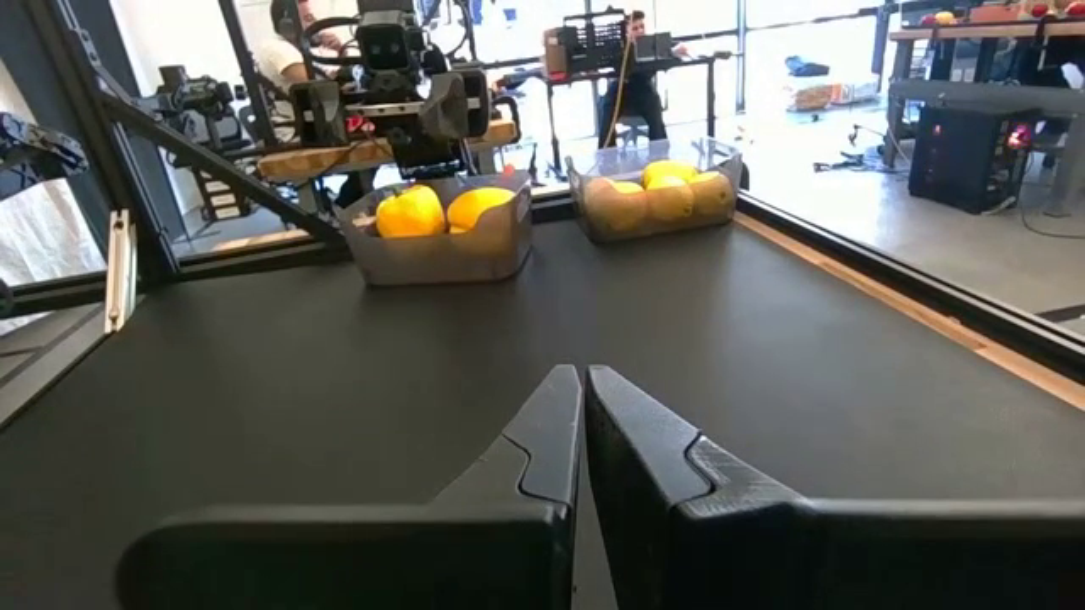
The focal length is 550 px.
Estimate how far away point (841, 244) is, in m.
0.53
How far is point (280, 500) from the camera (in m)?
0.34
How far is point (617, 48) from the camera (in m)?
3.94
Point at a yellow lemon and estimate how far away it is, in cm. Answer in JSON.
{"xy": [409, 212], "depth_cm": 61.8}
